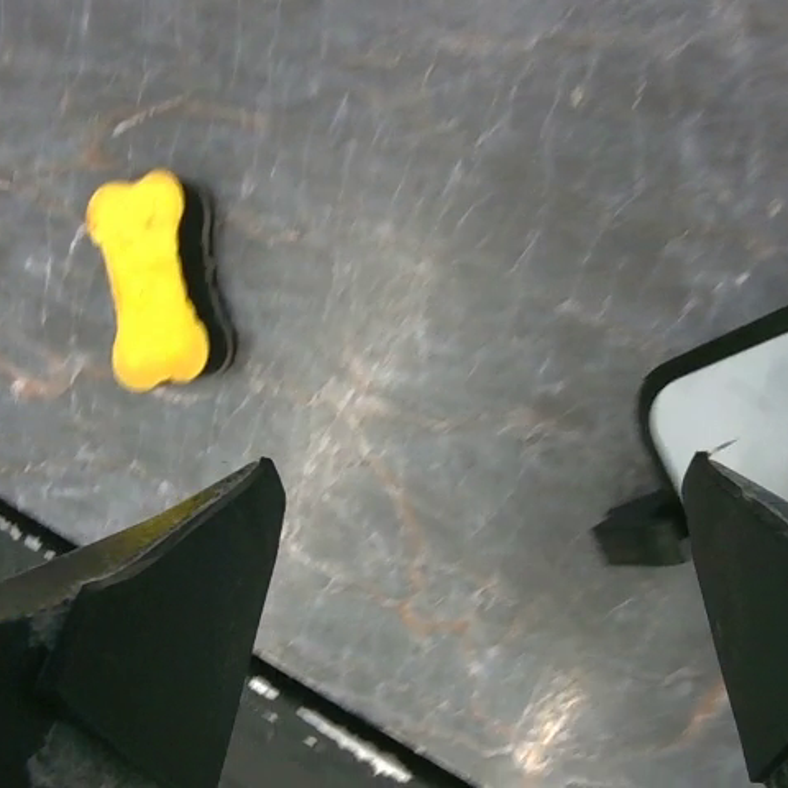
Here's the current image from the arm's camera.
The gap from the gripper tips to the yellow eraser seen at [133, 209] is around 17.1 centimeters.
